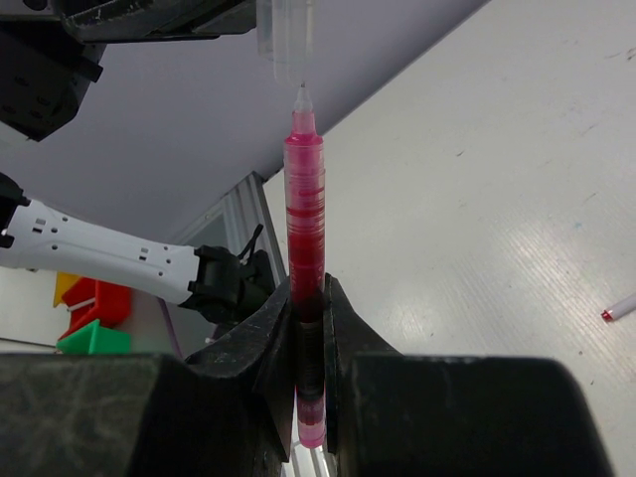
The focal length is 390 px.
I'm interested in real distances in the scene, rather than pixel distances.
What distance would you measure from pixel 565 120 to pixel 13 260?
62.1 centimetres

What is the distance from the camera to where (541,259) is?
407mm

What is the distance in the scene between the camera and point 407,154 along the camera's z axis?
22.56 inches

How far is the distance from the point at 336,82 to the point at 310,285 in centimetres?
65.0

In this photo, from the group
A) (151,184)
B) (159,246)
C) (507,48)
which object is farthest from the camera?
(151,184)

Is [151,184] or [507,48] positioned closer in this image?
[507,48]

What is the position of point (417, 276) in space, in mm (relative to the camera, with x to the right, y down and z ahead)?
(114, 50, 482)

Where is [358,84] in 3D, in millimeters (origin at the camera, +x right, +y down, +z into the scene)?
(59, -273, 703)

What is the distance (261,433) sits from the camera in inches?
2.40

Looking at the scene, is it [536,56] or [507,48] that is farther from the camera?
[507,48]

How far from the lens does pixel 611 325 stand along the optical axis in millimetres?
349

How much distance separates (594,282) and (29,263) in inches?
22.18

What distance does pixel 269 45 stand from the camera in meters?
0.076

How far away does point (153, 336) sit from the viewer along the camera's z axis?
74.4 cm

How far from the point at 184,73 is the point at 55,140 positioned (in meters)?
0.241

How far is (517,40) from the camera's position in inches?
21.42

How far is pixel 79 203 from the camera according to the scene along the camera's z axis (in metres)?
0.721
